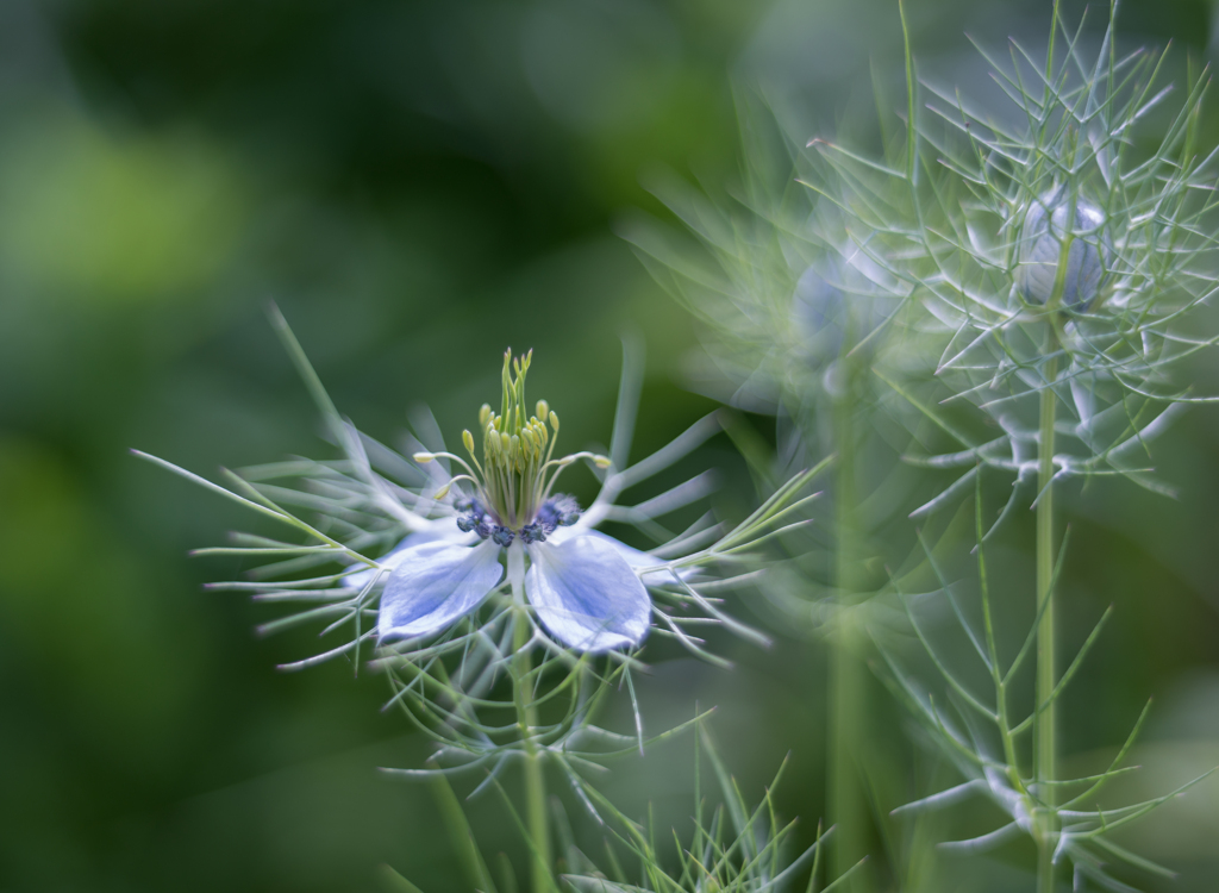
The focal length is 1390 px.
1. gripper aperture needed for the blue nigella flower? I need it in cm. No need to be exact.
roughly 3 centimeters
2. Any idea how wide the blue-tinged seed pod at (1050, 250) is? I need it in cm. No need to be exact.
roughly 1 centimeter
3. Estimate the real-world distance between the blue petal at (621, 550) and the flower stalk at (846, 645). I need it in cm. No need to be exact.
roughly 4 centimeters
4. Can you estimate how far the blue nigella flower at (510, 536) is from the blue-tinged seed pod at (1050, 250)? I need it in cm. No need to be exact.
roughly 7 centimeters
